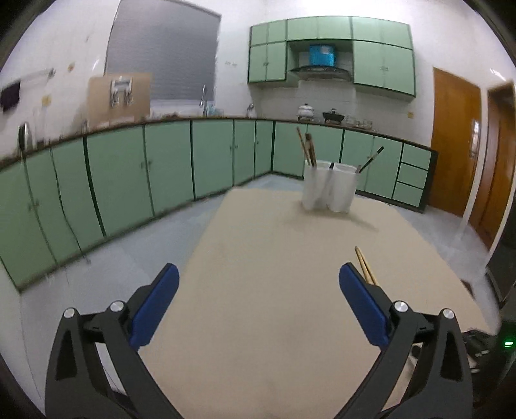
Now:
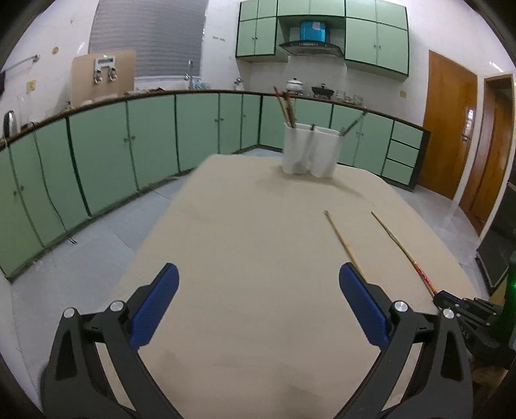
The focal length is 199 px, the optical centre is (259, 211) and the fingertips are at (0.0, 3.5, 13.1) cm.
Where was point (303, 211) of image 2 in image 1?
[324, 248]
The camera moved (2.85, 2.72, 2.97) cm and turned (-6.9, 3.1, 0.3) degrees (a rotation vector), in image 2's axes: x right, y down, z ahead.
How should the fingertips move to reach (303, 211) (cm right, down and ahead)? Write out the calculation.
Same point in image 1: (324, 248)
Lens distortion: too large to triangulate
Depth by eye ≈ 35.7 cm
Right of the camera ≈ 8.1 cm
Down from the camera ≈ 0.1 cm
From the fingertips = (right, down, depth) − fingertips = (8.1, 0.1, 35.7) − (0.0, 3.5, 13.1) = (8.1, -3.4, 22.6) cm
Between the fingers? no
